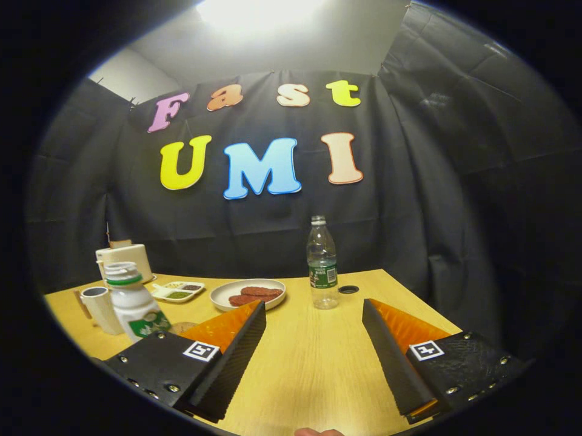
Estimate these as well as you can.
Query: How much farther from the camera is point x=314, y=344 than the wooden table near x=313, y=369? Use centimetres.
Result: About 6.7 centimeters
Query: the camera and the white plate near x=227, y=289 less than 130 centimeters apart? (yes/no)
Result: Yes
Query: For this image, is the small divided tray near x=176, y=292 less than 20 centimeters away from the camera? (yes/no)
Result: No
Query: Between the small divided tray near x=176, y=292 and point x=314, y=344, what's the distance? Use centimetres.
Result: About 44.9 centimeters
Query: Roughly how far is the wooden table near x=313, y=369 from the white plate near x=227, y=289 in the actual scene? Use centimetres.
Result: About 39.4 centimeters
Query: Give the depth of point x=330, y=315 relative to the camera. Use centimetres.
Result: About 36.1 centimeters
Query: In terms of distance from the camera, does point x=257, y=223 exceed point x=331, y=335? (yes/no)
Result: Yes
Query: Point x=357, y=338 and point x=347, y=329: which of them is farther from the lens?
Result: Point x=347, y=329
